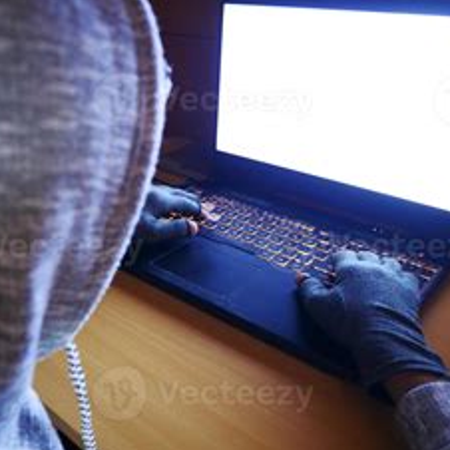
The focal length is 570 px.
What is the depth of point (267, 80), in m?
0.661
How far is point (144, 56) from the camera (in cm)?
32.3
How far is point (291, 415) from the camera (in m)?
0.467
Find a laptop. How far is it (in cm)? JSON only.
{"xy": [339, 154], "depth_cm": 64.1}
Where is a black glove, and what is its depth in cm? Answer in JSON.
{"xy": [373, 317], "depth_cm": 48.4}
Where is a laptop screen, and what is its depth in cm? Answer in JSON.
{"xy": [369, 96], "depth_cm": 59.3}
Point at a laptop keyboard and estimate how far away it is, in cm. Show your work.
Pixel: (293, 239)
Endpoints: (206, 216), (435, 275)
Span in the image = √((435 - 206)² + (275 - 216)²) = 236 px
Physical span ≈ 26.6 cm
Depth = focal length · physical span / span in the image = 570 · 26.6 / 236 = 64.2 cm
